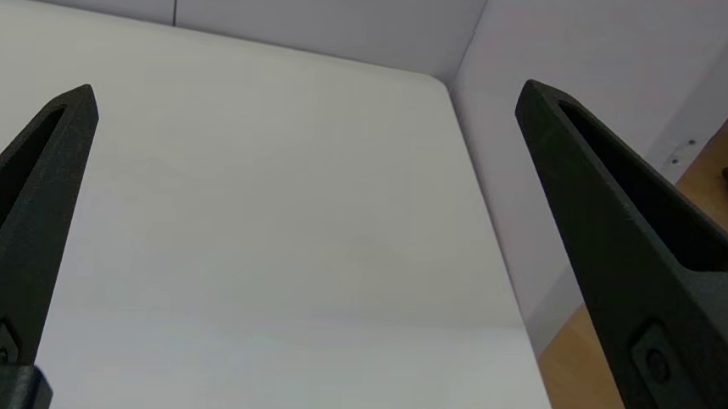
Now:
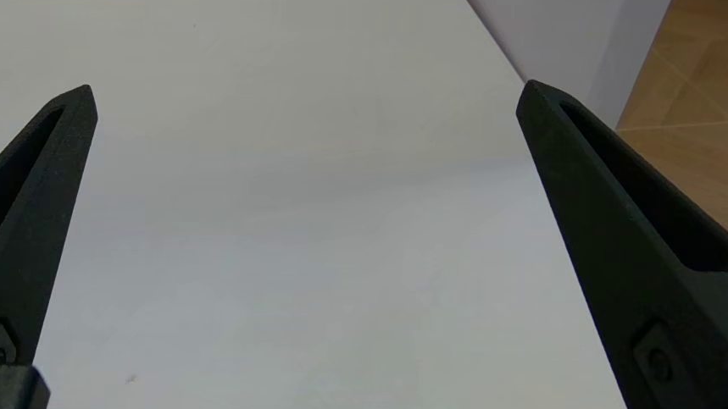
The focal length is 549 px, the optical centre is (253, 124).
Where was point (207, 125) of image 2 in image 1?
[201, 213]
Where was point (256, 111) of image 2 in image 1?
[249, 210]
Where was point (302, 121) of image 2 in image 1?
[288, 232]
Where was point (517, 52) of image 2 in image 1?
[497, 212]
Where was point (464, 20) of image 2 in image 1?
[457, 166]
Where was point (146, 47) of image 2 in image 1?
[162, 114]
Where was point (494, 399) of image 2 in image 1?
out of view
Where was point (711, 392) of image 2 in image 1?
on the gripper
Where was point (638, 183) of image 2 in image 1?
on the gripper
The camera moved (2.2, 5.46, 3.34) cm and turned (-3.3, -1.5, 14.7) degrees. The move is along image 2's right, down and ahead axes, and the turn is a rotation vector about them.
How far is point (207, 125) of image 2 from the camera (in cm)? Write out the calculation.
In image 1: (201, 213)
Lens distortion: small
Corrected for the turn = (201, 213) rotated by (3.3, 1.5, -14.7) degrees = (236, 189)
Disparity in y = 189 − 125 = 64 px
Pixels from centre = 189 − 124 = 65 px
Depth = (focal length × move down − pixels from centre × move ahead) / disparity = (549 × 5.46 − 65 × 3.34) / 64 = (2997.54 − 217.1) / 64 = 2780.44 / 64 = 43.4 cm
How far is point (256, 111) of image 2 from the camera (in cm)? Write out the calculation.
In image 1: (249, 210)
Lens distortion: small
Corrected for the turn = (249, 210) rotated by (3.3, 1.5, -14.7) degrees = (281, 175)
Disparity in y = 175 − 111 = 64 px
Pixels from centre = 175 − 124 = 51 px
Depth = (focal length × move down − pixels from centre × move ahead) / disparity = (549 × 5.46 − 51 × 3.34) / 64 = (2997.54 − 170.34) / 64 = 2827.2 / 64 = 44.2 cm
